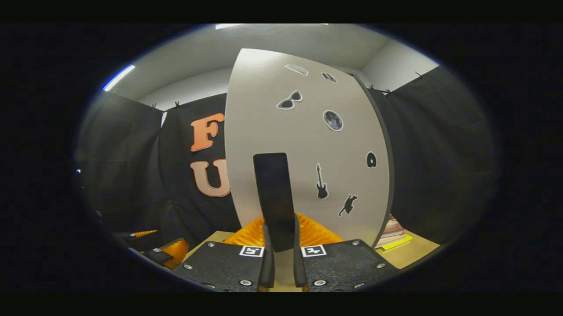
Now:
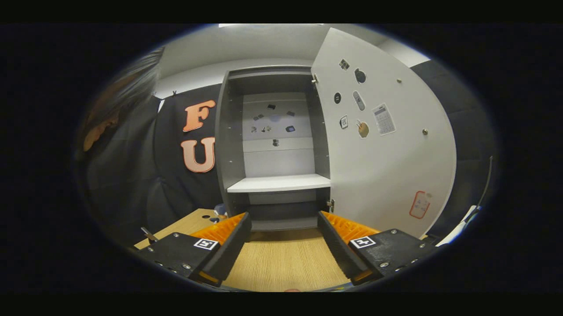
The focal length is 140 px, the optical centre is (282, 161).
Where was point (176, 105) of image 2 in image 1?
[180, 119]
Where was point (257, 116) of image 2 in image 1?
hidden
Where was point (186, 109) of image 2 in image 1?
[192, 123]
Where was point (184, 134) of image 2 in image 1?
[193, 154]
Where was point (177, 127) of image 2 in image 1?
[183, 145]
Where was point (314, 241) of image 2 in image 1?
hidden
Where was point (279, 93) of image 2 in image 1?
hidden
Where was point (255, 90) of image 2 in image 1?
hidden
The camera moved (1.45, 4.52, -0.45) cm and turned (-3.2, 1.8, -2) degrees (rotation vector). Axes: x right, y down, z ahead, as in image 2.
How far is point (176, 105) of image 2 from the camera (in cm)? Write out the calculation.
Match in image 1: (180, 119)
Lens distortion: too large to triangulate
Depth: about 43.2 cm
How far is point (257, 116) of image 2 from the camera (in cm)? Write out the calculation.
Match in image 1: hidden, so can't triangulate
Depth: about 33.1 cm
